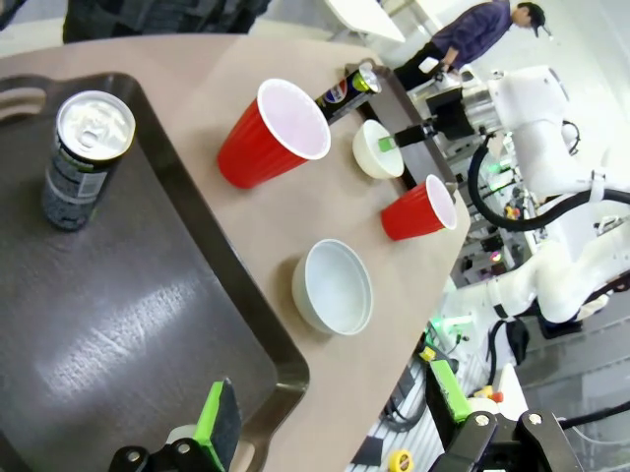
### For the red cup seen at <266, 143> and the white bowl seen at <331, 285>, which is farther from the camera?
the white bowl

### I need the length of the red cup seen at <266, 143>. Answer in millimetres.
119 millimetres

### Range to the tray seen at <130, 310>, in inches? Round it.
10 inches

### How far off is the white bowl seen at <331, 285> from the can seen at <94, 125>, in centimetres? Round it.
34 centimetres

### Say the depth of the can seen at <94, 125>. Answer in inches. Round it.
7 inches

